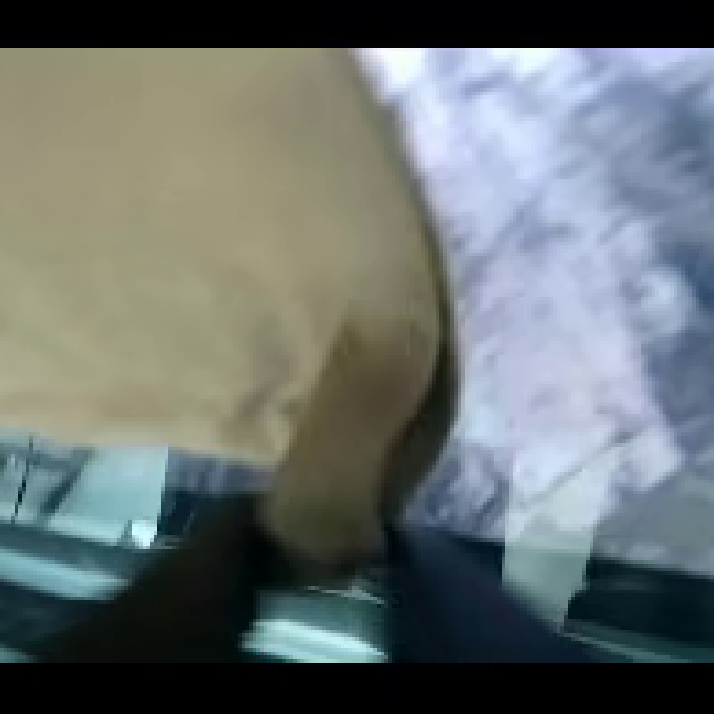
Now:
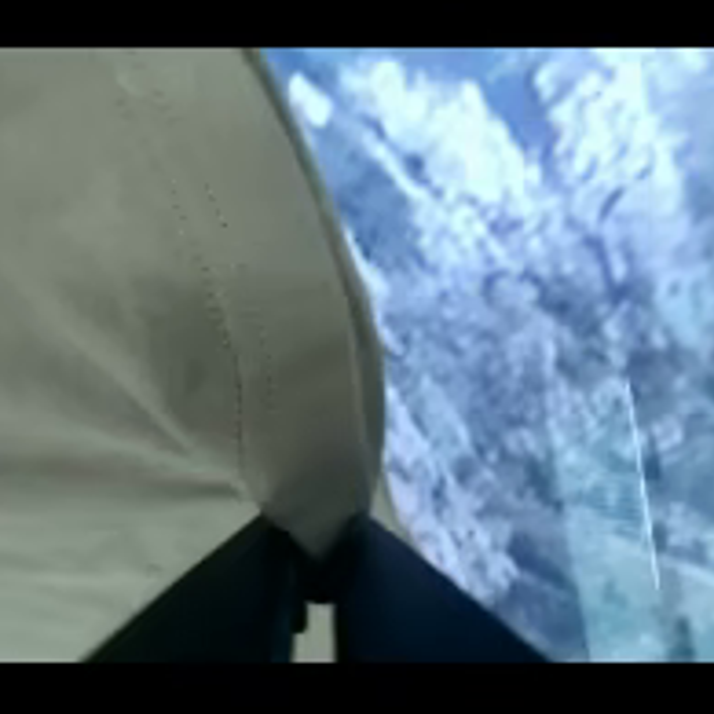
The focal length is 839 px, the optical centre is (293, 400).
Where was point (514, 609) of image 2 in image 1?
[708, 470]
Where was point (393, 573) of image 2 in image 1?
on the gripper
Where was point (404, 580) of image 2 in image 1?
on the gripper
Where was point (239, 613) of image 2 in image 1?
on the gripper
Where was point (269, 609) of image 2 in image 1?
on the gripper
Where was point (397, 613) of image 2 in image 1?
on the gripper
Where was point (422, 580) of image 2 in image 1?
on the gripper
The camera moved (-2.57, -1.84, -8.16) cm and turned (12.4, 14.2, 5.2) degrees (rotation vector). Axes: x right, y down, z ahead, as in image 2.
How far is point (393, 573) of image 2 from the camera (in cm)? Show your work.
Same point in image 1: it moves with the camera, so can't triangulate
Depth by eye ≈ 12.4 cm
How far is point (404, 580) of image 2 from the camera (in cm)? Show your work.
Same point in image 1: it moves with the camera, so can't triangulate
Depth by eye ≈ 12.1 cm
